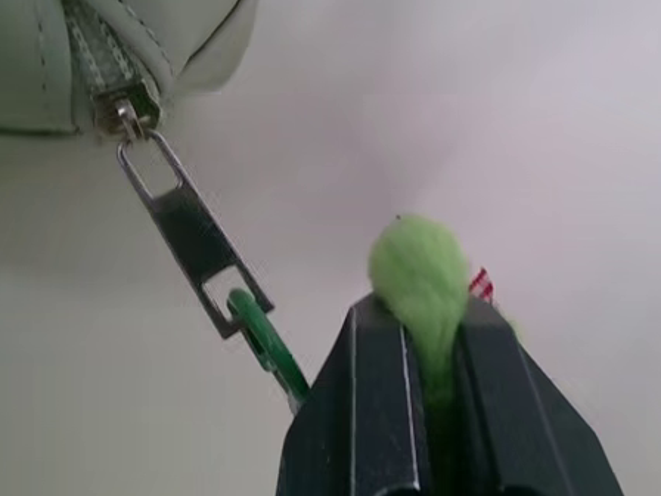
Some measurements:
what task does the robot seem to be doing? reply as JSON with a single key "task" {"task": "gripping a fuzzy green item near a zipper pull, possibly to pull the zipper"}
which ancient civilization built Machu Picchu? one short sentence The Inca built Machu Picchu in the 15th century, so it isn't actually ancient.
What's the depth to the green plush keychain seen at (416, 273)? 80 millimetres
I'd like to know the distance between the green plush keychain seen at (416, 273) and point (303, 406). 25 millimetres
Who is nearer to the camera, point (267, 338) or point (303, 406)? point (303, 406)
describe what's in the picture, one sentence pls Dark gripper fingers pinch a fuzzy light green item over a white surface, with a green clip hooked on a metal zipper pull attached to a pale, stitched item at the top left.
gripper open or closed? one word Closed
